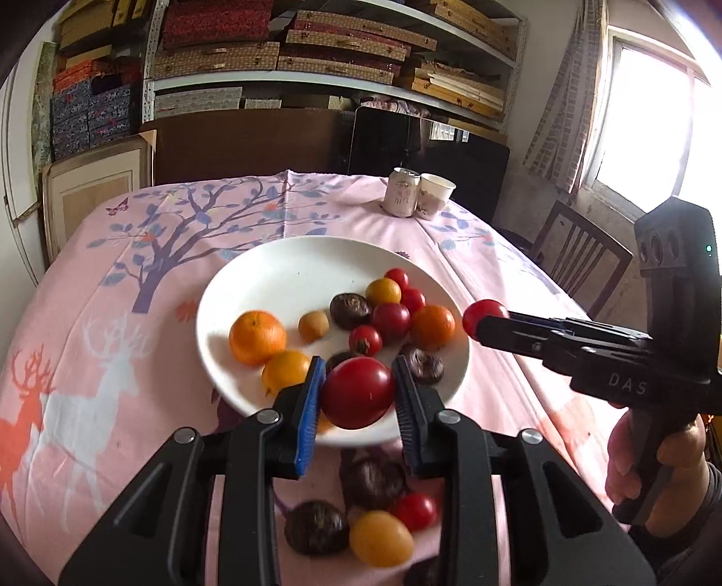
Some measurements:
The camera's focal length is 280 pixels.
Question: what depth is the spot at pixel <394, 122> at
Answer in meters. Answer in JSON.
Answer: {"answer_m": 1.047}

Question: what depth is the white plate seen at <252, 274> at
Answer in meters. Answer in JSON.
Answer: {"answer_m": 0.284}

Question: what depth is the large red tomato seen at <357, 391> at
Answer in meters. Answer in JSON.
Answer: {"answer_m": 0.102}

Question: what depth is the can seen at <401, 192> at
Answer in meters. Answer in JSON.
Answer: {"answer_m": 0.500}

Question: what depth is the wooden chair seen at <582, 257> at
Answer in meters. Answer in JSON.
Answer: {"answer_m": 0.713}

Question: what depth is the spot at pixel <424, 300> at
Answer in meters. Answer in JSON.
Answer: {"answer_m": 0.291}

